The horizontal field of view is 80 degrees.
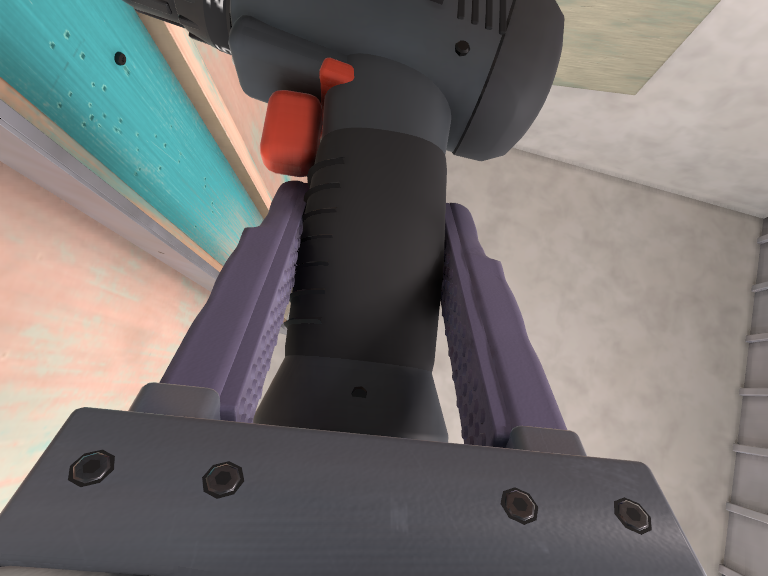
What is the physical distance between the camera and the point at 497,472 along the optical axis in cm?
6.2

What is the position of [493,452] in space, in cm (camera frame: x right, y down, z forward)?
(1.5, 2.3, 6.4)

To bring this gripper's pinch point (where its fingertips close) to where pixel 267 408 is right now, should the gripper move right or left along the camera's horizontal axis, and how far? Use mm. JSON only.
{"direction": "left", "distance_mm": 26}

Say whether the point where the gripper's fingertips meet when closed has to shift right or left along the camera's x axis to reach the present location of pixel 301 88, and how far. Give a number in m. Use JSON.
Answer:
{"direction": "left", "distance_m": 0.024}

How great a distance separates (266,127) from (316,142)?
1.6 centimetres

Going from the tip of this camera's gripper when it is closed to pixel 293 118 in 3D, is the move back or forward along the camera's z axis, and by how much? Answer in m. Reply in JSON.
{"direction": "back", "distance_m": 0.020}

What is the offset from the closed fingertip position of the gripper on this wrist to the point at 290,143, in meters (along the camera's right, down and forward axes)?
(-0.026, -0.018, -0.022)

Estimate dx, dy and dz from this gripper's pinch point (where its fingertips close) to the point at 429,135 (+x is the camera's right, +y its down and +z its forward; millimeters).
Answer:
(18, -20, -24)

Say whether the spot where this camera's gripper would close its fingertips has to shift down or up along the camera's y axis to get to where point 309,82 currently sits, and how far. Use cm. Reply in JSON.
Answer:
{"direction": "up", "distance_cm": 4.0}

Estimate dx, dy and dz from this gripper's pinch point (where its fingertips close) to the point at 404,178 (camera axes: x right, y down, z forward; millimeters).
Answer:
(10, -5, -32)

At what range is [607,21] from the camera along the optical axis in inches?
68.02

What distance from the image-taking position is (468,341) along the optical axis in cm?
10.5

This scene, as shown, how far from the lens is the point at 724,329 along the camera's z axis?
8.458ft

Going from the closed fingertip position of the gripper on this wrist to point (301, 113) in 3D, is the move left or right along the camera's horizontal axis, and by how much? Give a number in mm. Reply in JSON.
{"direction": "left", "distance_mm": 23}

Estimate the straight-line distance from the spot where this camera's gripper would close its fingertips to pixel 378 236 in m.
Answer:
0.040

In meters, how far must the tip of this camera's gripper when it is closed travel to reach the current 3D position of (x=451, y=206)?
0.028

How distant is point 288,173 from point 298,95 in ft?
0.082

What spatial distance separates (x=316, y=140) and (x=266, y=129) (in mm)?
16

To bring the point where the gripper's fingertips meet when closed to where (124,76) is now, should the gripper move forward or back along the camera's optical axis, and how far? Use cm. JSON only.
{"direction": "forward", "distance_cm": 15.2}

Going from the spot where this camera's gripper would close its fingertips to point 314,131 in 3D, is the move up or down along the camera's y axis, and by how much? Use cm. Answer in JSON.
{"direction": "up", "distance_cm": 2.3}
